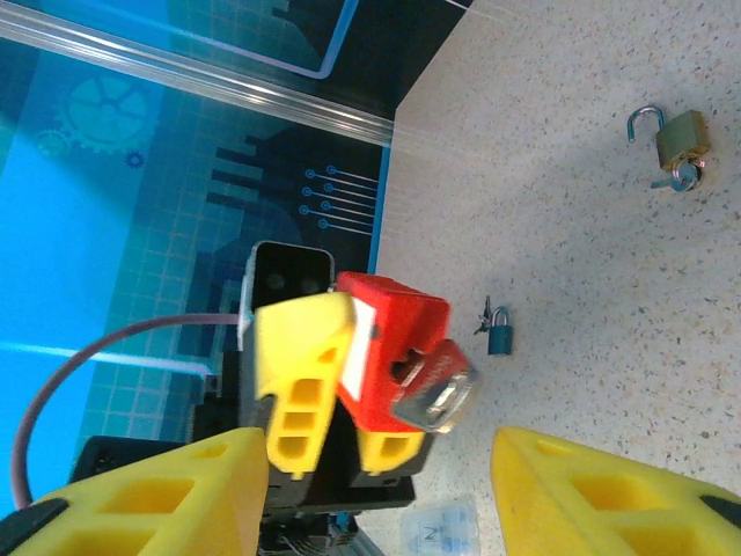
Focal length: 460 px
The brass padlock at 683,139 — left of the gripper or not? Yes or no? no
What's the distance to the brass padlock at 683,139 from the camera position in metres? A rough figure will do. The depth is 0.25 m.
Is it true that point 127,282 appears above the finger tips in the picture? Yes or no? Yes.
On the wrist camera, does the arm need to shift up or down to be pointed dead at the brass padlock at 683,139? Up.
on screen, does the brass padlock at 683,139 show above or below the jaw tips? In the frame, the brass padlock at 683,139 is above the jaw tips.
